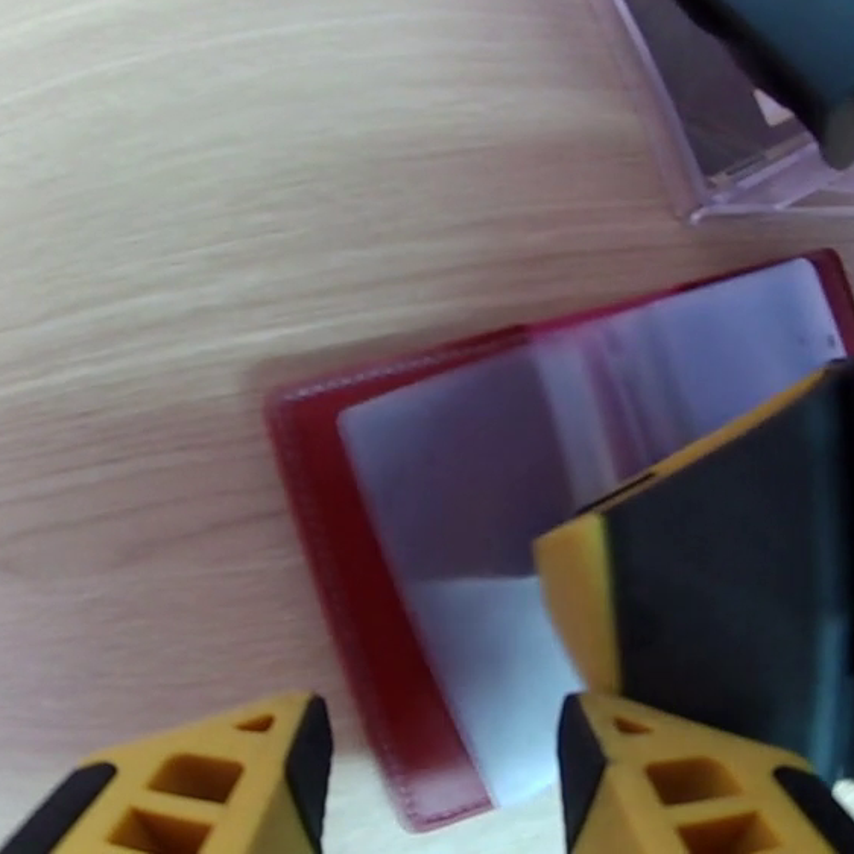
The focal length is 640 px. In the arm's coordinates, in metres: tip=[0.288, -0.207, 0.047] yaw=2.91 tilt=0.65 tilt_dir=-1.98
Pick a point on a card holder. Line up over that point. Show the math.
Card holder: pixel (324, 567)
Spot straight below the gripper: (415, 657)
Offset right in the picture ~ -0.020 m
Offset up in the picture ~ 0.020 m
Picture right, in the arm's axes = (cos(yaw), sin(yaw)) = (cos(2.91), sin(2.91)) = (-0.973, 0.230)
Picture up, in the arm's axes = (-sin(yaw), cos(yaw)) = (-0.230, -0.973)
Move = offset right * picture right + offset up * picture up = -0.020 * (-0.973, 0.230) + 0.020 * (-0.230, -0.973) = (0.015, -0.024) m
New position = tip + move = (0.288, -0.207) + (0.015, -0.024) = (0.303, -0.231) m
Distance to move = sqrt(0.015**2 + (-0.024)**2) = 0.028 m
Lined up before moving (within 0.02 m)? 0.028 >= 0.02, so no
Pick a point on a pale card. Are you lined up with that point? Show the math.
Pale card: pixel (491, 690)
Spot straight below the gripper: (415, 657)
Offset right in the picture ~ 0.017 m
Offset up in the picture ~ -0.009 m
Picture right, in the arm's axes = (cos(yaw), sin(yaw)) = (cos(2.91), sin(2.91)) = (-0.973, 0.230)
Picture up, in the arm's axes = (-sin(yaw), cos(yaw)) = (-0.230, -0.973)
Move = offset right * picture right + offset up * picture up = 0.017 * (-0.973, 0.230) + (-0.009) * (-0.230, -0.973) = (-0.014, 0.013) m
New position = tip + move = (0.288, -0.207) + (-0.014, 0.013) = (0.274, -0.194) m
Distance to move = sqrt((-0.014)**2 + 0.013**2) = 0.019 m
Lined up (within 0.02 m)? 0.019 < 0.02, so yes
